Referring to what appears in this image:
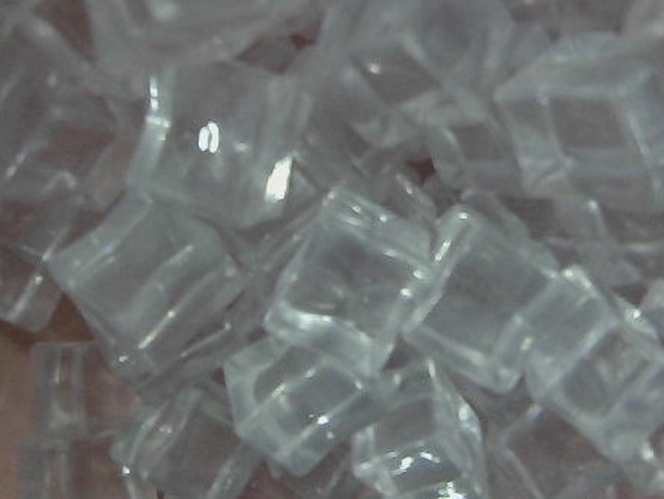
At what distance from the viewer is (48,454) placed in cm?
15.2

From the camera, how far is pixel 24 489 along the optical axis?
0.152 m

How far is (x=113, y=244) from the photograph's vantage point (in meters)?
0.131

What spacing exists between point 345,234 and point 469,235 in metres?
0.022

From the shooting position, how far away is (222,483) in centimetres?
15.3

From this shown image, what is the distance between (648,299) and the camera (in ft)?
0.440

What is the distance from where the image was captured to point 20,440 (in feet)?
0.511

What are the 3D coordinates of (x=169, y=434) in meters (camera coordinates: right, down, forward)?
(-0.034, 0.039, 0.150)

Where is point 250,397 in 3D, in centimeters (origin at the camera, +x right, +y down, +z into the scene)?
(-1.6, 2.9, 14.1)

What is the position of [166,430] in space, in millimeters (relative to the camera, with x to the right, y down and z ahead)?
(-35, 38, 150)

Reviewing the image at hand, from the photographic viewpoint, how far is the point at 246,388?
0.142 m

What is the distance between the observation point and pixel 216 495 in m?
0.154

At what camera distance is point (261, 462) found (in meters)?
0.155
